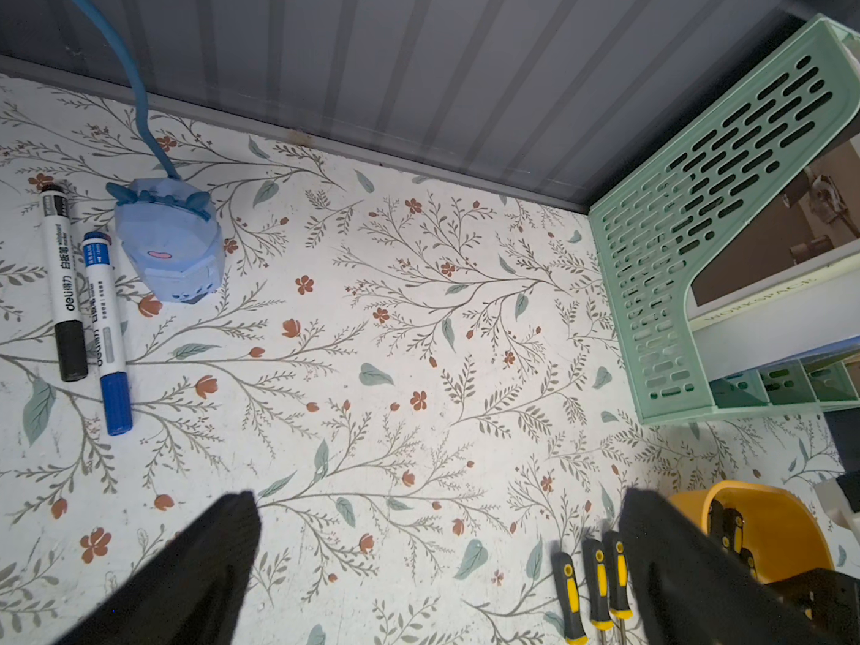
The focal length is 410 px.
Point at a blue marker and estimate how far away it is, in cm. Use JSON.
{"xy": [105, 316], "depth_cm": 29.0}
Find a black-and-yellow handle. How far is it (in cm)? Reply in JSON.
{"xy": [563, 563], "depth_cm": 34.6}
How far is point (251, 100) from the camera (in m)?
0.418
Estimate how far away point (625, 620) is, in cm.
35.8
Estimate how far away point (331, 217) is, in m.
0.401
